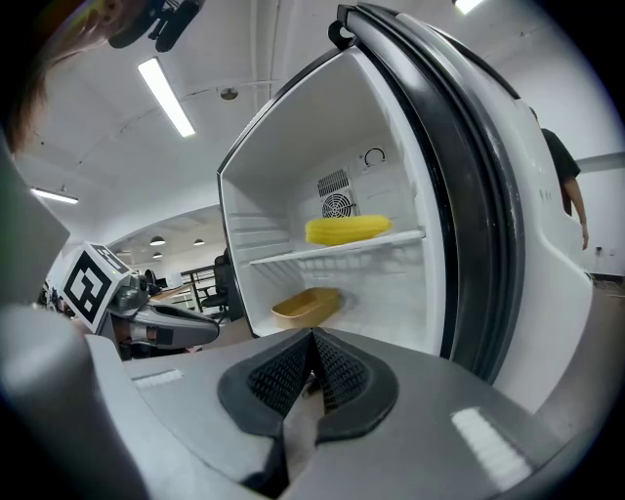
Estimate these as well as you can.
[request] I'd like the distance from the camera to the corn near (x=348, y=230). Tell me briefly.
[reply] 23.7 cm from the camera.
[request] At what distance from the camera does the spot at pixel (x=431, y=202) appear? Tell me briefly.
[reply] Somewhere near 9.4 cm.
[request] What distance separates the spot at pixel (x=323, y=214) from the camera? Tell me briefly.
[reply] 40.4 cm.
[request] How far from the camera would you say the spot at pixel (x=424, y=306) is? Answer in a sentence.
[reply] It's 26.5 cm away.
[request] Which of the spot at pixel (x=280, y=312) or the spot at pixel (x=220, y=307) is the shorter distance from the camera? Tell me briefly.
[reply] The spot at pixel (x=280, y=312), I think.
